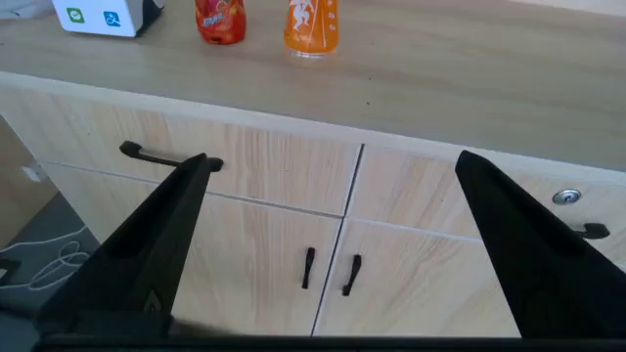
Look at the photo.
Estimate depth: the drawers at [255, 186]. Round it. Reply in plain English.
Answer:
The camera sees the drawers at [255, 186] at a depth of 41 cm.
How far from the camera would you say the spot at [470, 52] is? Round it. Reply in plain English.
Answer:
The spot at [470, 52] has a depth from the camera of 47 cm.
Is the spot at [520, 302] further away from the camera than the spot at [267, 258]?
Answer:
Nope.
What's the distance from my viewpoint to the spot at [492, 120]? Round it. Reply in plain English.
Answer:
The spot at [492, 120] has a depth from the camera of 36 cm.
Looking at this photo, what's the depth of the spot at [219, 192]? Round it. Reply in plain English.
Answer:
The estimated depth of the spot at [219, 192] from the camera is 44 cm.
